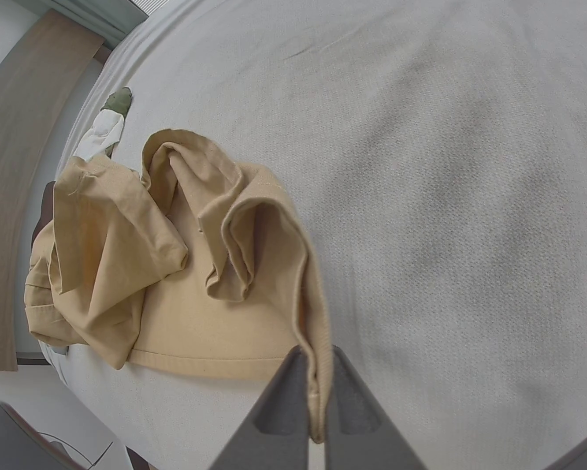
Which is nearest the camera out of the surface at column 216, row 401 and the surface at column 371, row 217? The surface at column 371, row 217
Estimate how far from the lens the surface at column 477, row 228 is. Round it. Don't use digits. Ten centimetres
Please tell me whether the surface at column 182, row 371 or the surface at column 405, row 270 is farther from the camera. The surface at column 182, row 371
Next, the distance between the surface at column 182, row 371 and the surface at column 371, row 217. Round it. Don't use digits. Nineteen centimetres
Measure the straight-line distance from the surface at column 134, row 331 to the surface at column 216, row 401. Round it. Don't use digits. Eleven centimetres
